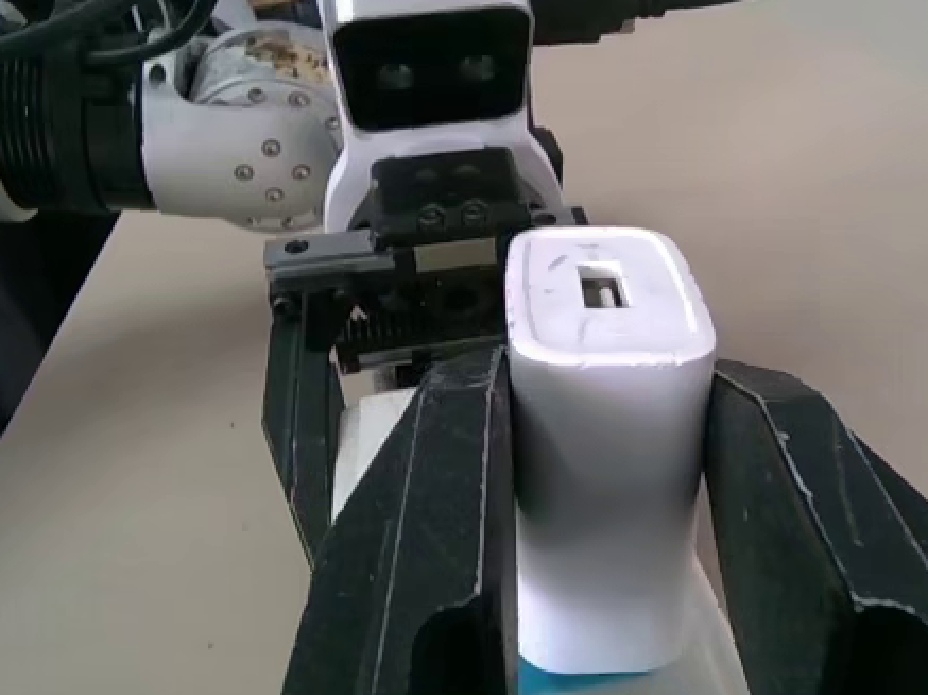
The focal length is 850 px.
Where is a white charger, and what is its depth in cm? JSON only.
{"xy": [612, 334], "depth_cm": 8.8}
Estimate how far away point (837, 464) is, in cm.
7.1
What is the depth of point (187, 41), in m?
0.23
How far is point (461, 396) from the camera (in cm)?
8.3
